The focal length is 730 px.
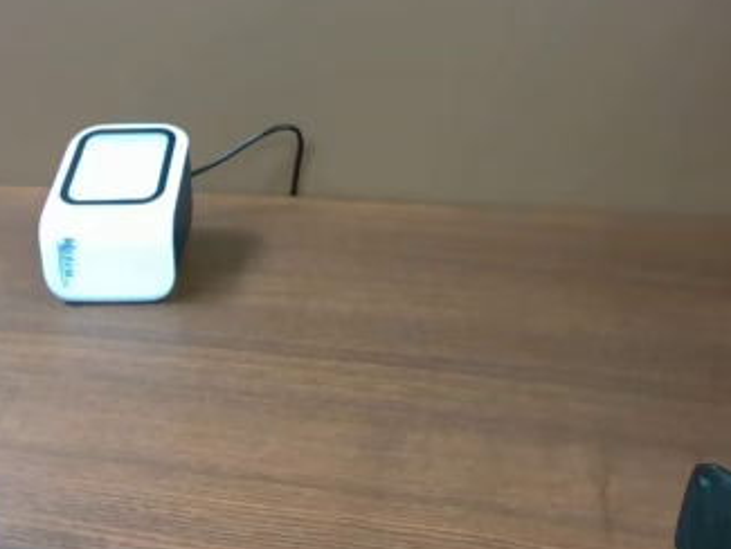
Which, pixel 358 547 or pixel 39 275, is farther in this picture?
pixel 39 275

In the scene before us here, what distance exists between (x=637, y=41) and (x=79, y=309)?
447mm

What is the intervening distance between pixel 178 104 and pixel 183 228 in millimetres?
157

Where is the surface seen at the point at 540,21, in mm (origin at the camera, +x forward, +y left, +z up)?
(546, -132, 191)

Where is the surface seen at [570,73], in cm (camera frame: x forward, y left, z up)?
(56.4, -15.8, 15.6)

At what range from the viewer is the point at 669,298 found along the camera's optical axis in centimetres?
49.7

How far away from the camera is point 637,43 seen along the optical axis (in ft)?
1.80

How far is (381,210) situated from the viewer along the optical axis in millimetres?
620

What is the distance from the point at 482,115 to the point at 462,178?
5.8cm

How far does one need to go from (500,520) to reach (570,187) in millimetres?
352

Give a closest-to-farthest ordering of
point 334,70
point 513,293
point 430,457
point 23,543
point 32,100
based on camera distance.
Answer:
1. point 23,543
2. point 430,457
3. point 513,293
4. point 334,70
5. point 32,100

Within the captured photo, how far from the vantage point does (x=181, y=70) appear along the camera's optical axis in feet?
1.96

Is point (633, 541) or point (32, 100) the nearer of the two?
point (633, 541)

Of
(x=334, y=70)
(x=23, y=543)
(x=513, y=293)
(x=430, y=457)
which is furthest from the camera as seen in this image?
(x=334, y=70)

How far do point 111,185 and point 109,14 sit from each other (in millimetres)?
184

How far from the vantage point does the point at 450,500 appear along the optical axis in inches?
13.52

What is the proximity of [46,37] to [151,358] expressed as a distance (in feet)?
1.09

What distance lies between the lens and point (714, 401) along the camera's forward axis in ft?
1.33

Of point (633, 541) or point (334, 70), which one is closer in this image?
point (633, 541)

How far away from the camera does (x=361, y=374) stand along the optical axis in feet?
1.39

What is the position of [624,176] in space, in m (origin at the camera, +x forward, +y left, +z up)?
(0.604, -0.211, 0.081)

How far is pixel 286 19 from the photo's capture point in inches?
22.26

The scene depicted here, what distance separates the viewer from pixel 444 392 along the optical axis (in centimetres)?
41.0
